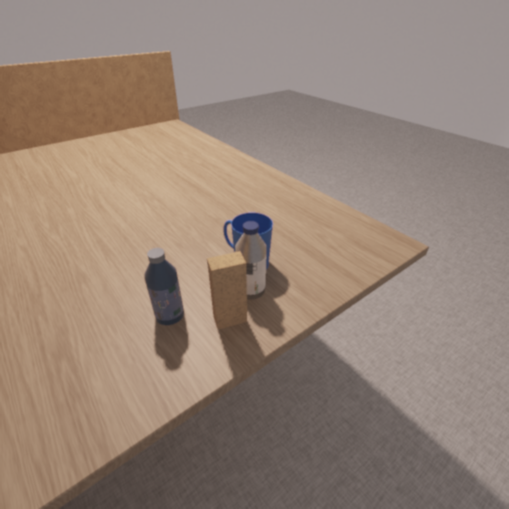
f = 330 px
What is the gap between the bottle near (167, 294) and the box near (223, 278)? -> About 6.2 cm.
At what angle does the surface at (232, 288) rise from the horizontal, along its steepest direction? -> About 90 degrees.
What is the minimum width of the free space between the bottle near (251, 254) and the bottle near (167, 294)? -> About 12.3 cm.
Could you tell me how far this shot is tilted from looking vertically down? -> About 52 degrees.
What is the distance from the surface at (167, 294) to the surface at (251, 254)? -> About 17.7 cm.
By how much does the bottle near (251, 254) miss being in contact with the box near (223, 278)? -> About 3.2 cm.
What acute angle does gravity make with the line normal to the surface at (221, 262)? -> About 0 degrees.
